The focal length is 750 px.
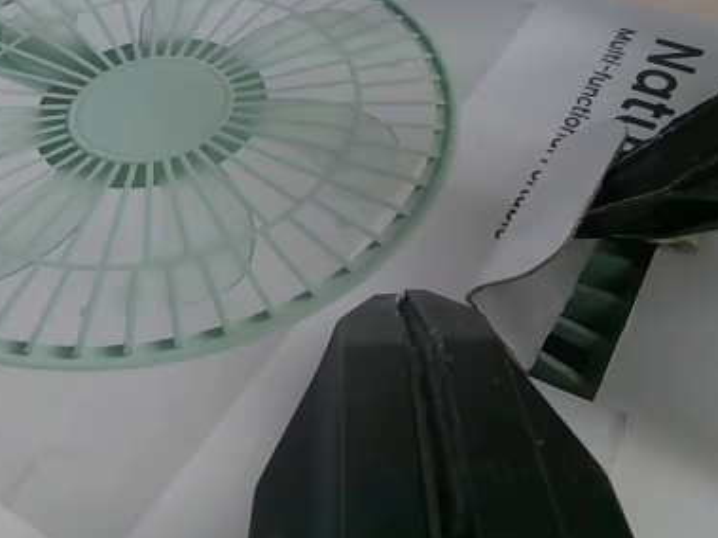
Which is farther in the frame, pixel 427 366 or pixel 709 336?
pixel 709 336

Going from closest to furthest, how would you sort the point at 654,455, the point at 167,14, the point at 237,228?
the point at 654,455
the point at 237,228
the point at 167,14

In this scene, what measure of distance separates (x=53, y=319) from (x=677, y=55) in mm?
120

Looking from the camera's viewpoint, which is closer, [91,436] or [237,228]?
[91,436]

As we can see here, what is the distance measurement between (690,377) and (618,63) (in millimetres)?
67

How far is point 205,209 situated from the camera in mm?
122

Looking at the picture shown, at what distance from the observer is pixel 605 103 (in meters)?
0.134

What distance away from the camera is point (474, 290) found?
11.1cm

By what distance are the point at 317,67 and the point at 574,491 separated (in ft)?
0.336

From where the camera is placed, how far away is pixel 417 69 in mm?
142

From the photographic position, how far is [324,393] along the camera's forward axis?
3.15 inches

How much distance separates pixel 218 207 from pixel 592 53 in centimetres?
7.8

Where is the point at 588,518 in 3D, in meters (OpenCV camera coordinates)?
(0.019, 0.021, 0.063)

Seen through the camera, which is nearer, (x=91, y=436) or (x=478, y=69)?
(x=91, y=436)

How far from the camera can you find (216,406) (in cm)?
9.9

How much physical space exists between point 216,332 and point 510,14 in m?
0.093

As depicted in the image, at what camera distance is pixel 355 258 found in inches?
4.52

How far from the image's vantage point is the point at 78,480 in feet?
0.306

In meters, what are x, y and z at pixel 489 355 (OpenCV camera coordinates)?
(0.015, 0.010, 0.084)

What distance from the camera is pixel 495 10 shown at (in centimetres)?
15.5

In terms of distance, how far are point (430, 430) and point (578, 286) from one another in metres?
0.052

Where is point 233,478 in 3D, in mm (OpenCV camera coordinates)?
(-16, 26, 93)

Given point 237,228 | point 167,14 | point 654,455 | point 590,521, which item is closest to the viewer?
point 590,521
